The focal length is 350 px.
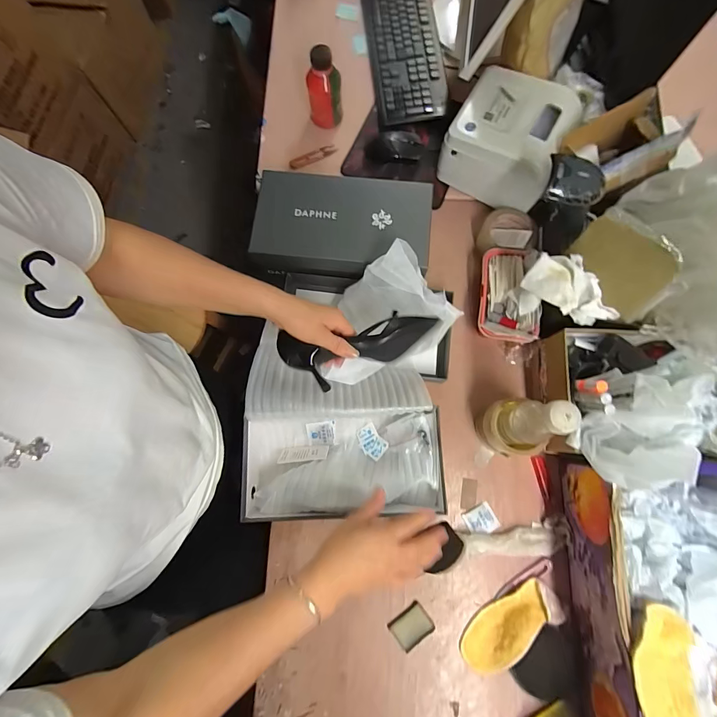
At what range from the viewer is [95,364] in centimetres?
25.3

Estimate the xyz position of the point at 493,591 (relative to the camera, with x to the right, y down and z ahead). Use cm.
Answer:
(21.3, 36.7, 55.0)

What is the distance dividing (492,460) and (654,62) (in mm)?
768

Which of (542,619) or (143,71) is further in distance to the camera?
(143,71)

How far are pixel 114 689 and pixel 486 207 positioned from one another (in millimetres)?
826

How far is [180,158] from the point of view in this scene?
143.8 cm

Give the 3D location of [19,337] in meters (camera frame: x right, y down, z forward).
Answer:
(-0.203, -0.013, 0.209)

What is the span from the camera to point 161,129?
4.916 feet

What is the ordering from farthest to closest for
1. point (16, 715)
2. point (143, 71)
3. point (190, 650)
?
point (143, 71)
point (190, 650)
point (16, 715)

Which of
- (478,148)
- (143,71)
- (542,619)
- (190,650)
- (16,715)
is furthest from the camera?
(143,71)

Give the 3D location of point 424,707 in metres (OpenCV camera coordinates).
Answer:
(0.098, 0.518, 0.517)

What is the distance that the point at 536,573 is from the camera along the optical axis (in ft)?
1.787

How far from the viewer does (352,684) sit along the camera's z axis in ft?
1.722

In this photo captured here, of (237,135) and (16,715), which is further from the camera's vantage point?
(237,135)

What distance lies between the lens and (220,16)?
1085 millimetres

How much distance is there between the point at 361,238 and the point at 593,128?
40.9 cm

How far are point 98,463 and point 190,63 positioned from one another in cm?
194.1

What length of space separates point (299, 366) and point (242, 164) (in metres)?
1.372

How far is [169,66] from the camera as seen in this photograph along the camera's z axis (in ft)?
4.694

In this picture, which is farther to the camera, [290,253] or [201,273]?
[290,253]

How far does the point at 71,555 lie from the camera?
223mm

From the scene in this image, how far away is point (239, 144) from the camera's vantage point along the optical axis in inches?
58.85

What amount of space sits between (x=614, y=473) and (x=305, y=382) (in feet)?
1.391
